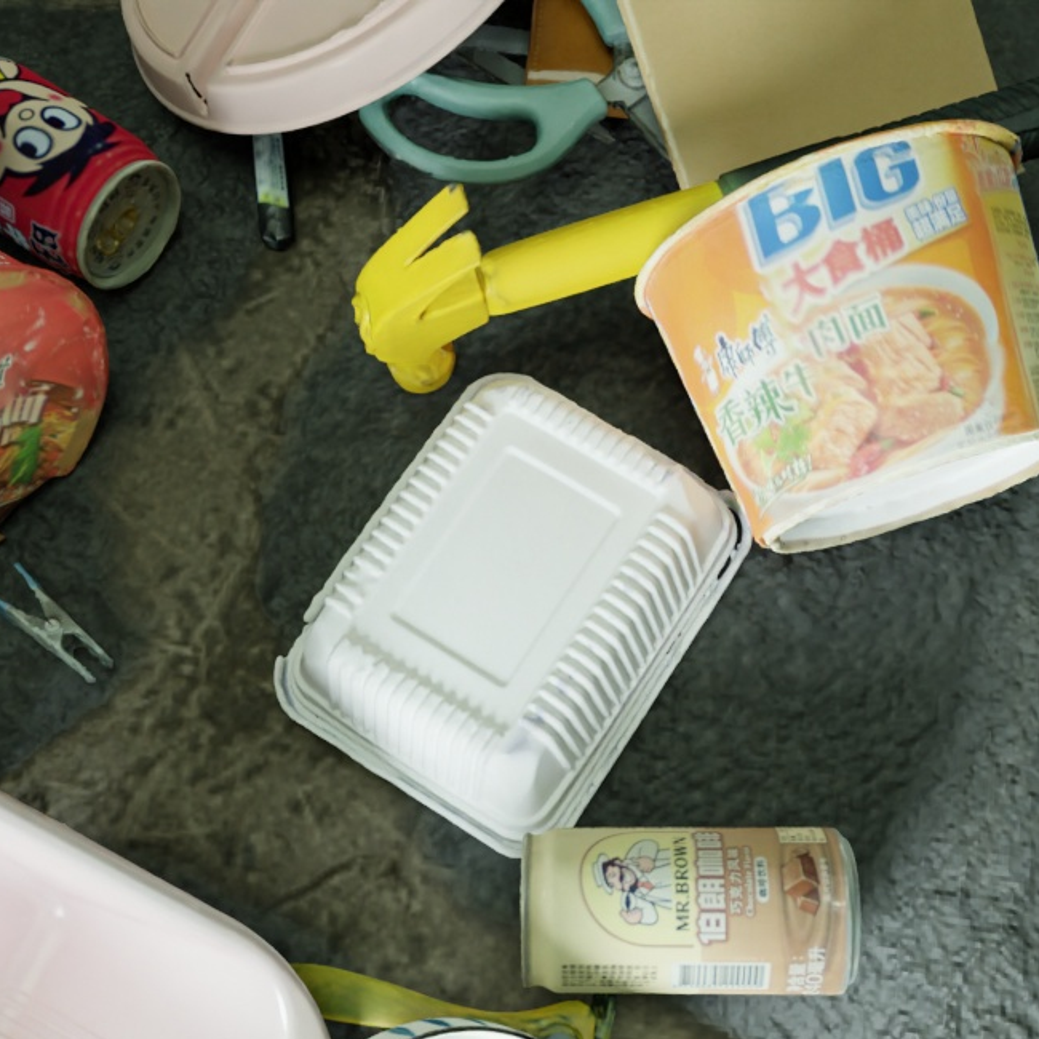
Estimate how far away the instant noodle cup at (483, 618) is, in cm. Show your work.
Edge pixels: (632, 435), (403, 792)
Actual size ≈ 16.4 cm
Size in the image = sqrt((632 - 403)^2 + (792 - 435)^2) = 424 px
Focal length ≈ 1470 px
Depth = focal length * actual size / size in the image = 1470 * 16.4 / 424 = 56.9 cm
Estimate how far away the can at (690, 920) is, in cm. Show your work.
Edge pixels: (521, 910), (859, 910)
Actual size ≈ 12.1 cm
Size in the image = 859 - 521 = 338 px
Depth = focal length * actual size / size in the image = 1470 * 12.1 / 338 = 52.6 cm
